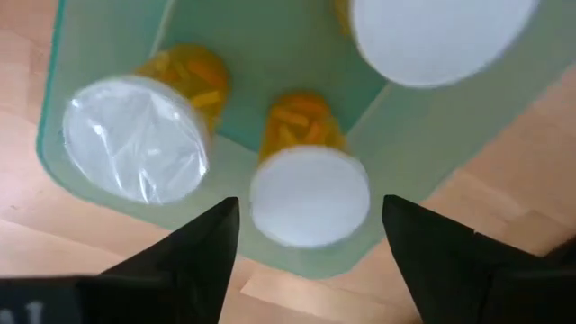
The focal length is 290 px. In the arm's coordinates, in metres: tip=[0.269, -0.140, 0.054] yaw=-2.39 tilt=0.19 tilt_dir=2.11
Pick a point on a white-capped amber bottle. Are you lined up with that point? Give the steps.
White-capped amber bottle: at (310, 196)
Spot straight below the gripper: (315, 210)
Offset right in the picture ~ -0.002 m
Offset up in the picture ~ 0.006 m
Picture right, in the arm's axes = (cos(yaw), sin(yaw)) = (cos(-2.39), sin(-2.39)) = (-0.731, -0.683)
Picture up, in the arm's axes = (-sin(yaw), cos(yaw)) = (0.683, -0.731)
Move = offset right * picture right + offset up * picture up = -0.002 * (-0.731, -0.683) + 0.006 * (0.683, -0.731) = (0.006, -0.003) m
New position = tip + move = (0.269, -0.140) + (0.006, -0.003) = (0.275, -0.143) m
Length of the move = sqrt(0.006**2 + (-0.003)**2) = 0.007 m
Lined up (within 0.02 m)? 0.007 < 0.02, so yes
